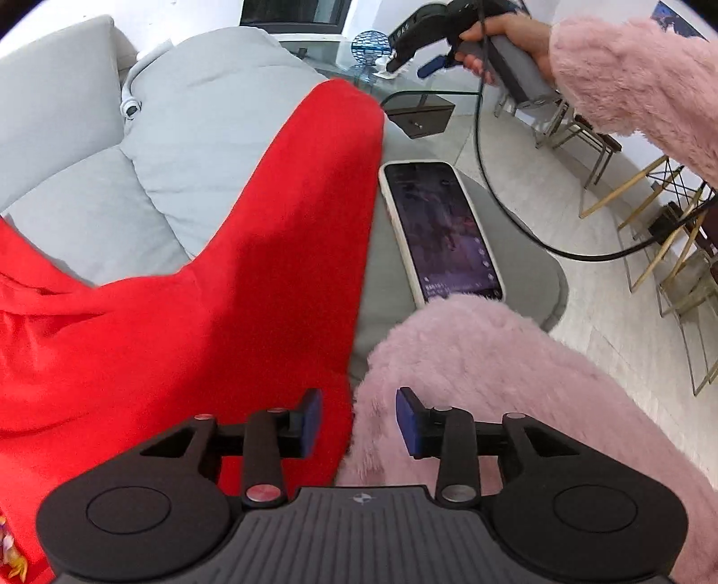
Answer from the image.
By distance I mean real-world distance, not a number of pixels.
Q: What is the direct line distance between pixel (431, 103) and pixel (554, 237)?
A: 102.9 cm
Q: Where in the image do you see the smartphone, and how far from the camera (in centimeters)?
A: (442, 229), 29.5 cm
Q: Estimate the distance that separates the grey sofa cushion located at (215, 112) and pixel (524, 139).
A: 266.5 cm
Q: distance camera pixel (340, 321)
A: 25.9 cm
